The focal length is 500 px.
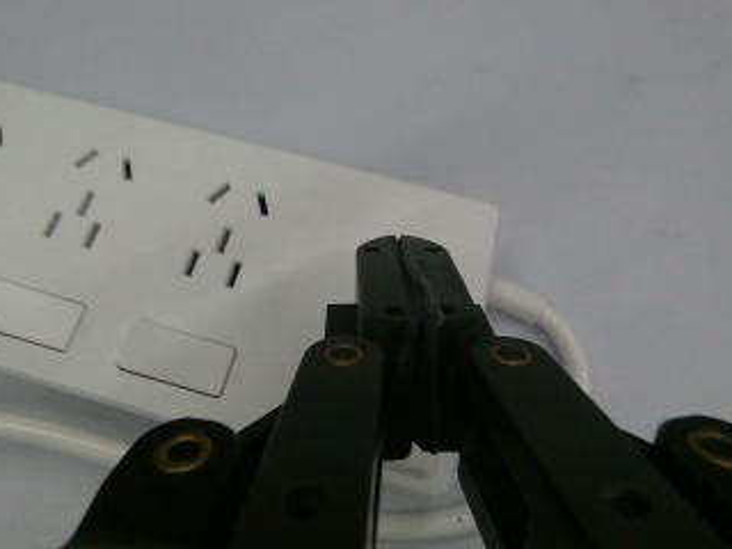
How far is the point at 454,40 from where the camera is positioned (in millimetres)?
203

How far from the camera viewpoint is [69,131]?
6.12 inches

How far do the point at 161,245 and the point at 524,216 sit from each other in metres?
0.120

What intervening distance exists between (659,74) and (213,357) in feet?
0.657

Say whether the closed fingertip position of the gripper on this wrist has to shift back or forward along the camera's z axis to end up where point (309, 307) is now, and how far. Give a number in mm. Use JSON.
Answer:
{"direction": "forward", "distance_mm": 26}

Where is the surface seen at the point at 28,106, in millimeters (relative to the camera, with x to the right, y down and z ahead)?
(-109, -54, 158)

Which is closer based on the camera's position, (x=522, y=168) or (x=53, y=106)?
(x=53, y=106)

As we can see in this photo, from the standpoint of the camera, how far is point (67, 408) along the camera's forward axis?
0.150 metres

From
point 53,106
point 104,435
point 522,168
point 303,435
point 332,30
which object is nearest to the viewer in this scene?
point 303,435

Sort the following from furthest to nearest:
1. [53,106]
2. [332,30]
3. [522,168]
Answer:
[332,30] > [522,168] > [53,106]

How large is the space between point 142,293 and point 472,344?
99 mm

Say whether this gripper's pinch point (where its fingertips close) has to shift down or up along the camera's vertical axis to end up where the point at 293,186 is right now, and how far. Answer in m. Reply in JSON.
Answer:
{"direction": "up", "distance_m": 0.029}

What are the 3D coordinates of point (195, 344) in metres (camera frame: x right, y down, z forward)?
(-0.046, 0.019, 0.133)

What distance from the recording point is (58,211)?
0.146m

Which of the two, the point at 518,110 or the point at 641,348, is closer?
the point at 641,348

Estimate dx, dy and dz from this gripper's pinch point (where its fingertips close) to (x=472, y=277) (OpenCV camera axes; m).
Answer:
(0.021, -0.001, 0.030)

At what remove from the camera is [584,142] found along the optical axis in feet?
0.613

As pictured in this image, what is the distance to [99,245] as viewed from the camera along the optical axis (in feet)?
0.466

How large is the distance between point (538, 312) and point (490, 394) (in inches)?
3.60

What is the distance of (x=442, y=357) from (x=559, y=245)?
10.9cm

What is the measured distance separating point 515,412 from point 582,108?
0.545 ft

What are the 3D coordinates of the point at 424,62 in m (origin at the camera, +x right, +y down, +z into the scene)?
(0.023, -0.085, 0.199)

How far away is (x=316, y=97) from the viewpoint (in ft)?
0.630

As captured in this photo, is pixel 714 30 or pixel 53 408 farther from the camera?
pixel 714 30

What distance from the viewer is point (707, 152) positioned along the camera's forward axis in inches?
7.35

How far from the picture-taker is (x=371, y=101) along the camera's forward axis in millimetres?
192

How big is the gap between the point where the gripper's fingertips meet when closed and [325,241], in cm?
4.1
